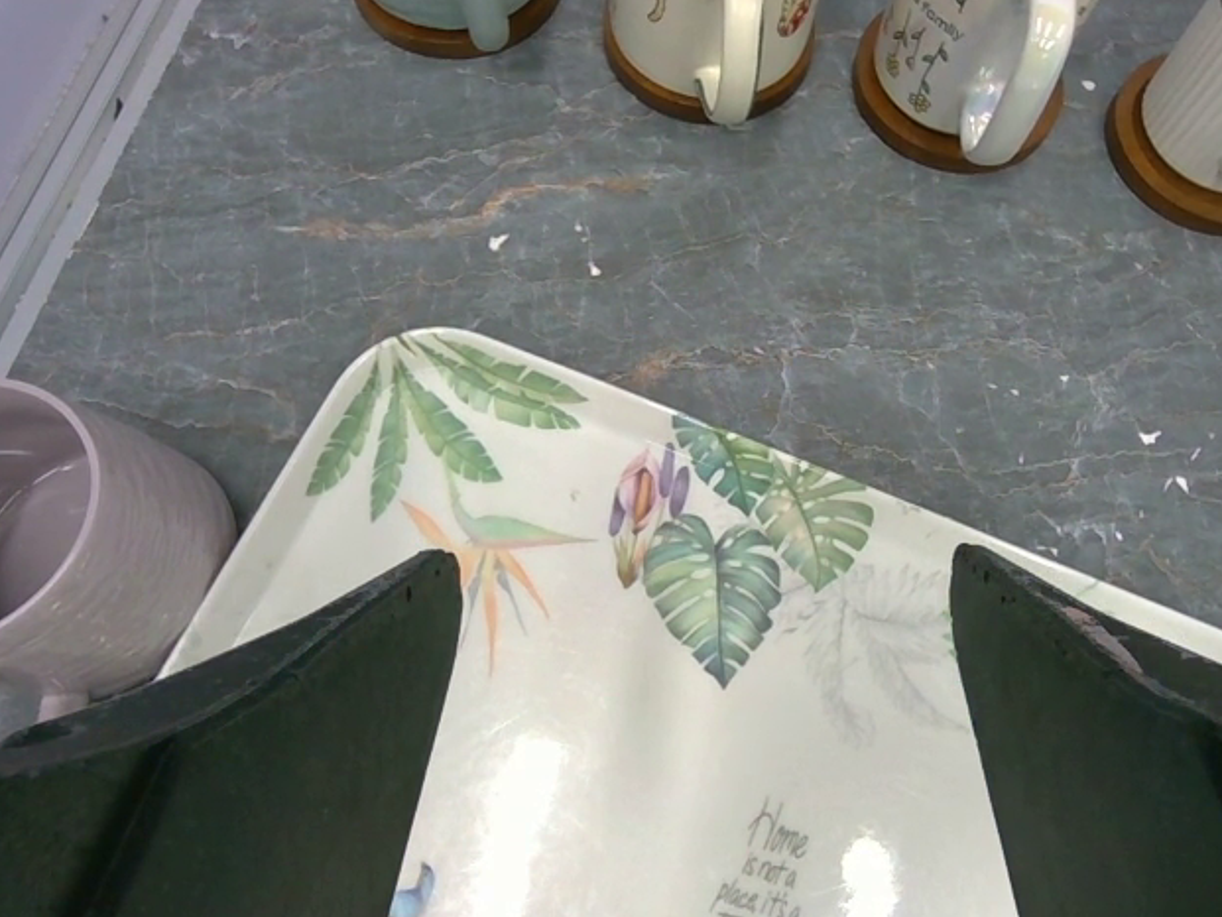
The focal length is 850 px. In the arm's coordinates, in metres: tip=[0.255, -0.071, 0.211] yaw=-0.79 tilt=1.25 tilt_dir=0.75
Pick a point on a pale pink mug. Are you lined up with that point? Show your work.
Pale pink mug: at (46, 524)
Spot straight below the gripper: (665, 689)
Gap right in the image ≈ -0.246 m
Gap up in the image ≈ 0.062 m
Image right, in the arm's axes = (cos(yaw), sin(yaw)) = (cos(-0.79), sin(-0.79)) = (0.704, -0.710)
Image up, in the arm's axes = (-sin(yaw), cos(yaw)) = (0.710, 0.704)
Move = gap right * image right + gap up * image up = -0.246 * (0.704, -0.710) + 0.062 * (0.710, 0.704) = (-0.129, 0.218) m
Target = tip + move = (0.255, -0.071) + (-0.129, 0.218) = (0.126, 0.147) m
Distance to move = sqrt((-0.129)^2 + 0.218^2) = 0.253 m
Lined up (within 0.02 m)? 0.253 >= 0.02, so no
